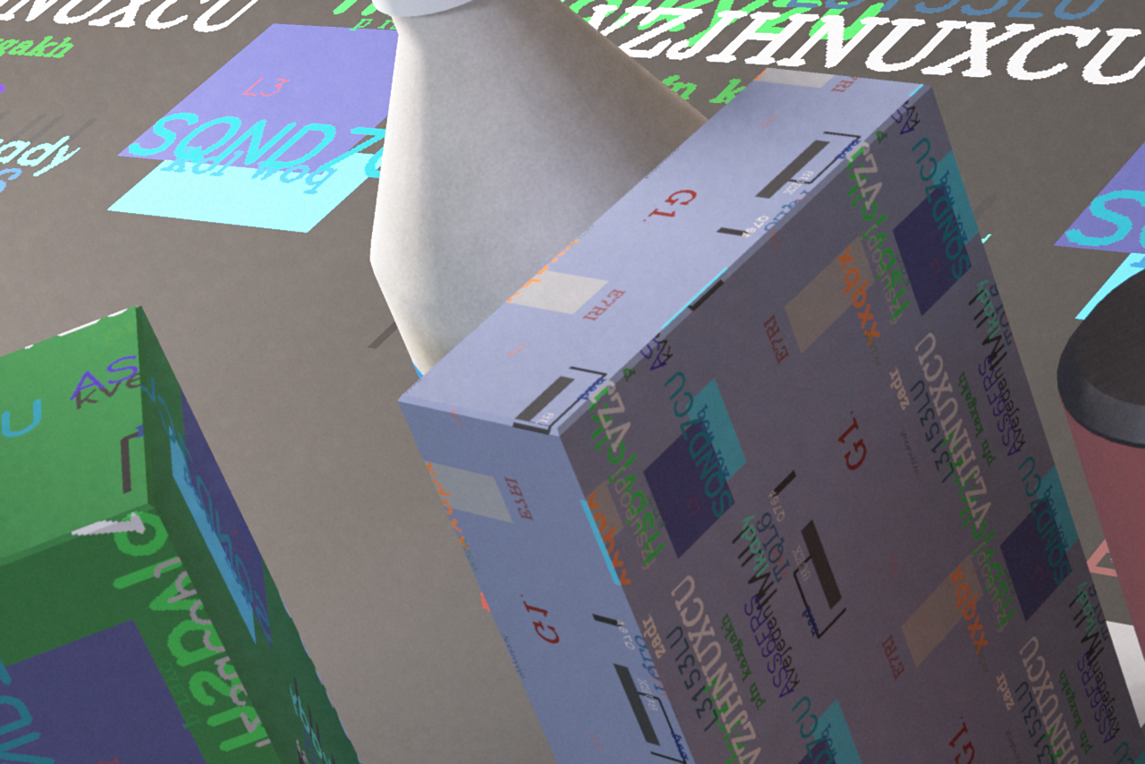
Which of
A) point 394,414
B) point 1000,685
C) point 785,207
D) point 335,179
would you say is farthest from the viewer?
point 335,179

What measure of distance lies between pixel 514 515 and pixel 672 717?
0.041 metres

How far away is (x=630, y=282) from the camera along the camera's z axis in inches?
21.09

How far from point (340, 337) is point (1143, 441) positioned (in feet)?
1.366

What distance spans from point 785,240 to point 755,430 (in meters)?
0.030

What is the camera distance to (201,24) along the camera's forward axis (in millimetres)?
1110

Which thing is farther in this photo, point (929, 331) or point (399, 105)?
point (399, 105)

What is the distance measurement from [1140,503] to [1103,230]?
0.304 meters

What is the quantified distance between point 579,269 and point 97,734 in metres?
0.106

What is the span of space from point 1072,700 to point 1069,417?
0.093 m

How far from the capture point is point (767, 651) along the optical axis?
21.57 inches

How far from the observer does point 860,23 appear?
0.954m

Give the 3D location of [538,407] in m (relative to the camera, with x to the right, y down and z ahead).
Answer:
(-0.005, 0.004, 0.514)

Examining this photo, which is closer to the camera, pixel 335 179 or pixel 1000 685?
pixel 1000 685

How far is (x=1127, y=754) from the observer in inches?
24.59

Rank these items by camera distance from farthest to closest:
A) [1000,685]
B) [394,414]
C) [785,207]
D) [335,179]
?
[335,179]
[394,414]
[1000,685]
[785,207]

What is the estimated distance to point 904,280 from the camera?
0.559m

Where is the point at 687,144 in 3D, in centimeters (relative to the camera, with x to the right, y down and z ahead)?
(1.9, -3.9, 56.7)

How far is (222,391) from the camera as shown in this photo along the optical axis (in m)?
0.903

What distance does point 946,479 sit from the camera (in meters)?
0.575

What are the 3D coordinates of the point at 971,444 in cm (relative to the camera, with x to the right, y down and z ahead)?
(6.7, 1.0, 57.8)

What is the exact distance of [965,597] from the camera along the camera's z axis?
1.913 ft

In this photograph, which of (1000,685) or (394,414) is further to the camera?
(394,414)
